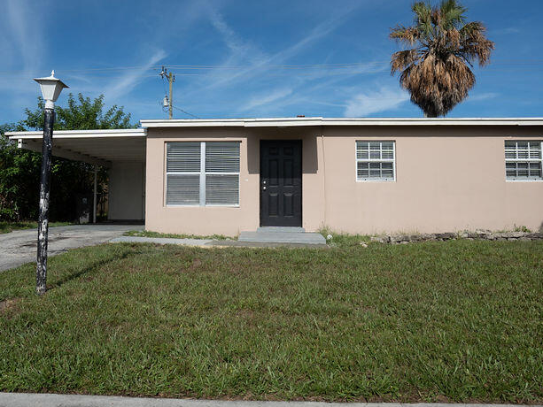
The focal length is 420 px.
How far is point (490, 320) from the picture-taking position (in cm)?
420

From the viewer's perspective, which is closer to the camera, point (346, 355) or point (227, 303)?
point (346, 355)

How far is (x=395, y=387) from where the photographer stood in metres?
2.94

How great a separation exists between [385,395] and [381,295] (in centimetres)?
224

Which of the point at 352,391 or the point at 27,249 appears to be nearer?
the point at 352,391

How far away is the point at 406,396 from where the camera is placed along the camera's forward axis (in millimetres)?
2872

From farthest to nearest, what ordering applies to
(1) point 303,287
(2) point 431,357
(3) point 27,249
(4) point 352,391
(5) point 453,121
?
(5) point 453,121 > (3) point 27,249 > (1) point 303,287 > (2) point 431,357 > (4) point 352,391

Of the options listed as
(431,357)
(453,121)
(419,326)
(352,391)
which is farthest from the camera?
(453,121)

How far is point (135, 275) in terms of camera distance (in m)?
5.83

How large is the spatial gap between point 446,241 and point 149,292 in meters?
6.89

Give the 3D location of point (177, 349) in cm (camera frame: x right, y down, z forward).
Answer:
(-75, 116, 342)

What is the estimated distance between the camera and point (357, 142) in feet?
34.3

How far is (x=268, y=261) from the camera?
6.96 m

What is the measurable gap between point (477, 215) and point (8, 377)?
402 inches

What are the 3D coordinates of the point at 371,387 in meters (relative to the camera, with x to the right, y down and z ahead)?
(0.66, 1.22, 2.92)

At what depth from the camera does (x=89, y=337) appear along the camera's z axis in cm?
361

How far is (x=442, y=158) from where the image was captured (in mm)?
10513

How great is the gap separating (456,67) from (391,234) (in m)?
9.62

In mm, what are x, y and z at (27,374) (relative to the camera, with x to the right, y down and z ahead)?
(-1706, 1193, 2959)

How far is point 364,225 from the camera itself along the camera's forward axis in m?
10.4

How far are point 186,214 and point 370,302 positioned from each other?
6494 millimetres

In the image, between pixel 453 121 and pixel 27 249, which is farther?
pixel 453 121

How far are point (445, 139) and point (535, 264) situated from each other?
14.8 ft
